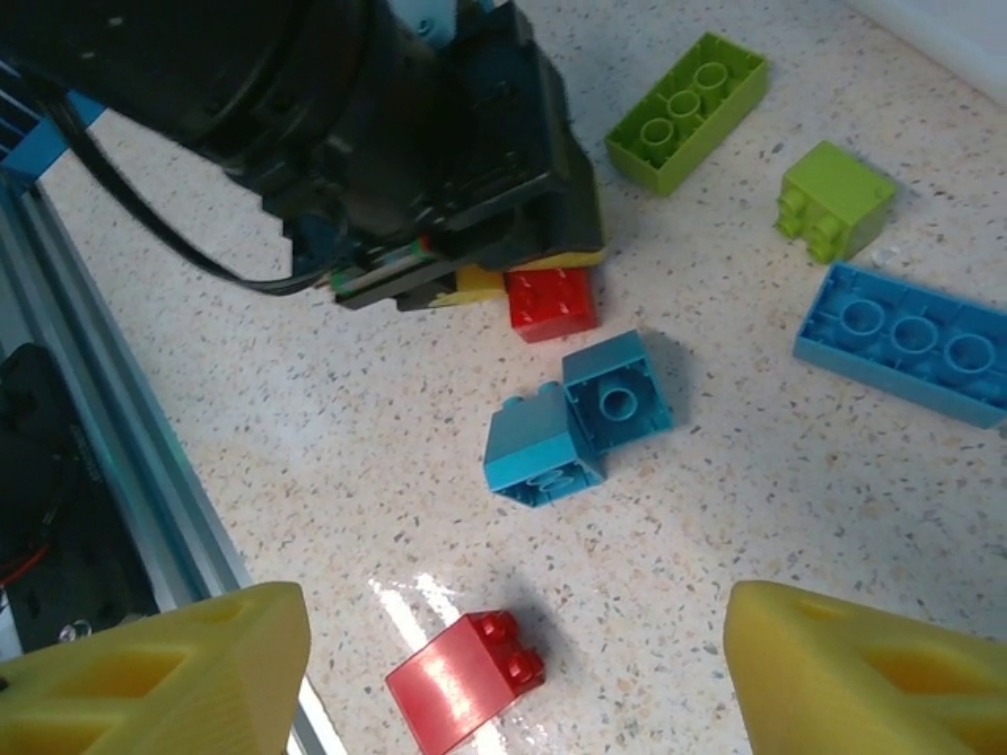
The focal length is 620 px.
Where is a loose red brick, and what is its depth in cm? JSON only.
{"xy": [464, 678], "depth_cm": 20.3}
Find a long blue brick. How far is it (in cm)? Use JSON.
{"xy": [905, 337], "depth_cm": 20.3}
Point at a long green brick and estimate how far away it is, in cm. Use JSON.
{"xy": [688, 110], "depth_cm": 25.9}
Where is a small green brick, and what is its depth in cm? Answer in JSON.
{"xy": [834, 195], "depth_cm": 20.9}
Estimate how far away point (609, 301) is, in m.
0.260
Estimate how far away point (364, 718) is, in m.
0.243
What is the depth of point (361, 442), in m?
0.281
